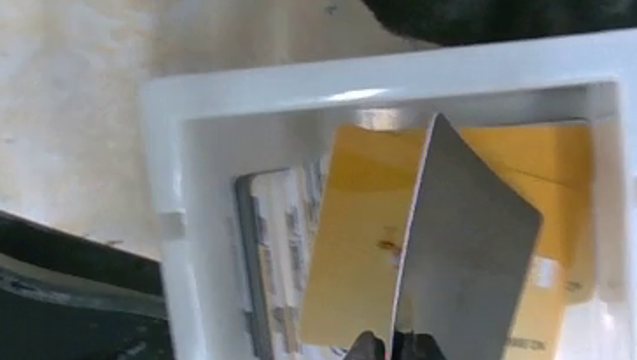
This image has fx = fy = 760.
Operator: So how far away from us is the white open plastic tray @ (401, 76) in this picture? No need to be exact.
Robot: 17 centimeters.
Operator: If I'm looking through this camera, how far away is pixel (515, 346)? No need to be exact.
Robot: 20 centimeters.
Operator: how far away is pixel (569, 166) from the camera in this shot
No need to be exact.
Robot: 19 centimeters.
